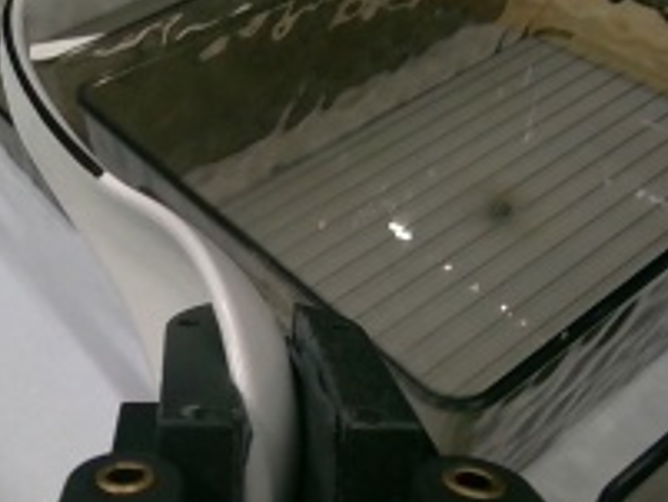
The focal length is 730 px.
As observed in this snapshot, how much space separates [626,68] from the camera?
36.7cm

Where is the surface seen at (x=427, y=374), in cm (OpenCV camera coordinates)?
(2.9, 4.0, 24.3)

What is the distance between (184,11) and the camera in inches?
10.15

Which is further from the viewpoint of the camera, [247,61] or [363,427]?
[247,61]

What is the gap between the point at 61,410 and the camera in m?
0.22

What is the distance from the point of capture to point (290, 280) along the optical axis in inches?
6.59

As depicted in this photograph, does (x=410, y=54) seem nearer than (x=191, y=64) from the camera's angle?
No

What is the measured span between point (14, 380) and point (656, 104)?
29.2cm

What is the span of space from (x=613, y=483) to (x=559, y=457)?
94 mm

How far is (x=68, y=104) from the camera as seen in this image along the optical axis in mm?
241

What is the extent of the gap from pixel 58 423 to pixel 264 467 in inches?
6.34

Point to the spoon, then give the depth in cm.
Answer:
[137, 237], 10.9 cm

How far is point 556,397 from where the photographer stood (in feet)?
0.62

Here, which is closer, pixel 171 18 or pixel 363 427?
pixel 363 427

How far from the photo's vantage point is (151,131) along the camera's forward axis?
272mm

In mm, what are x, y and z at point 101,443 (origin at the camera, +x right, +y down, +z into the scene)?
(-73, 61, 216)

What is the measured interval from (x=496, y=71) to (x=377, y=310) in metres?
0.16

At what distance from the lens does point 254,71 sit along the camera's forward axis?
0.29 metres
